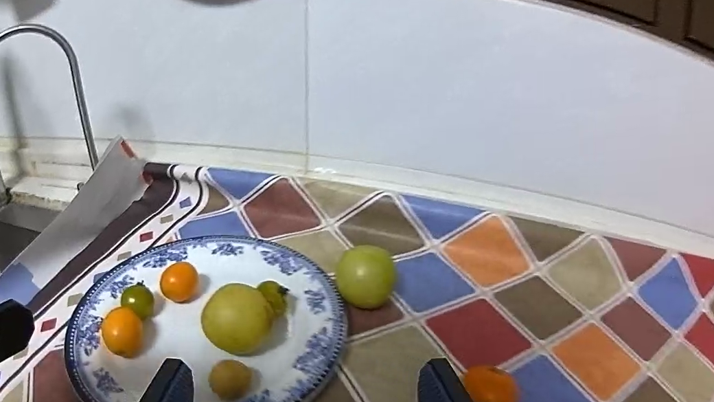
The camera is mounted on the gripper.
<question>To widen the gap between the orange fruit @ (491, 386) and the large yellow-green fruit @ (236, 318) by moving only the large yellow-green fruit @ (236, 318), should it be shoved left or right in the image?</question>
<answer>Left</answer>
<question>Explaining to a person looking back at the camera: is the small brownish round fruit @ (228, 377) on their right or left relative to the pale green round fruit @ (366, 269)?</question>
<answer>Right</answer>
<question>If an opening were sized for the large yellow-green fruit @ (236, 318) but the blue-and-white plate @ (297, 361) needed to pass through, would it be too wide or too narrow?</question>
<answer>Too narrow</answer>
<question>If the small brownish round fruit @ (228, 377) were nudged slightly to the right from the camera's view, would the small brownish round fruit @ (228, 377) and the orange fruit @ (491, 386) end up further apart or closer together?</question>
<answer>Closer together</answer>
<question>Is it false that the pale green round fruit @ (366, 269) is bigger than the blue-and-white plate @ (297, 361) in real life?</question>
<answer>Yes</answer>
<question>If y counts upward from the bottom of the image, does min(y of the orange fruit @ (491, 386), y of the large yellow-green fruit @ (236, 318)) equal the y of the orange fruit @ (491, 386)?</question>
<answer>Yes</answer>
